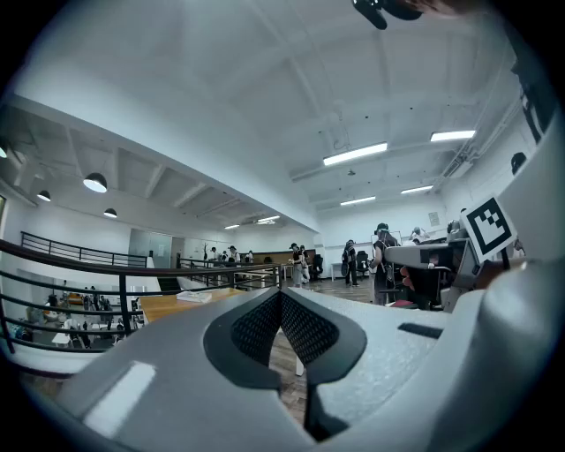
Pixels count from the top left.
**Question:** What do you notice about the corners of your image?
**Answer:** They are dark and vignetted.

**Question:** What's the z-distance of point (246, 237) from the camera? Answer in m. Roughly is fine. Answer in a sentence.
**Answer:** It's about 6.8 m away.

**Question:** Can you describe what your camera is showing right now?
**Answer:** I see a large white-walled room with an upper level, dark railings, ceiling lights and several people in the background, with grey gripper jaws with dark textured pads in the foreground.

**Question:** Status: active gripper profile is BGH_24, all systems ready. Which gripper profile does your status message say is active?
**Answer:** The active gripper profile is BGH_24.

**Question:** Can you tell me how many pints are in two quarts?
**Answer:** Four pints.

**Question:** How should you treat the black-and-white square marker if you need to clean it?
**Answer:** Wipe it gently without scratching the pattern.

